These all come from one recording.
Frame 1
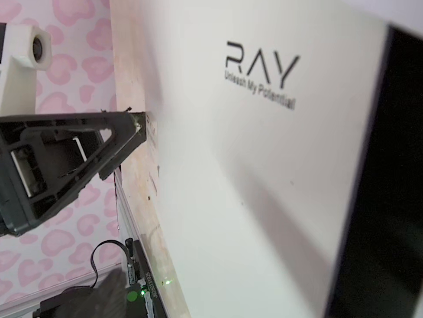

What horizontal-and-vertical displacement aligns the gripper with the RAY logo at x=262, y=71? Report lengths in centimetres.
right 1.7, up 6.0

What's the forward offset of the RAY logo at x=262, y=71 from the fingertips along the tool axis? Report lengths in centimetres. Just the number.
2.2

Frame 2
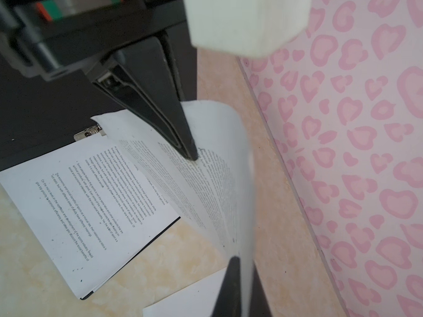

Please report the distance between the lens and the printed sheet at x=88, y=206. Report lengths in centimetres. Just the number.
35.0

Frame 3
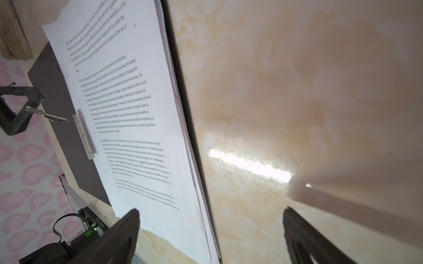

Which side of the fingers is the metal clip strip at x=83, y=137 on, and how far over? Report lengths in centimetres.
left 20.8

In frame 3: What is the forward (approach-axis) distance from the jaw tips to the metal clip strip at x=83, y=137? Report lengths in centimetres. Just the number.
15.7

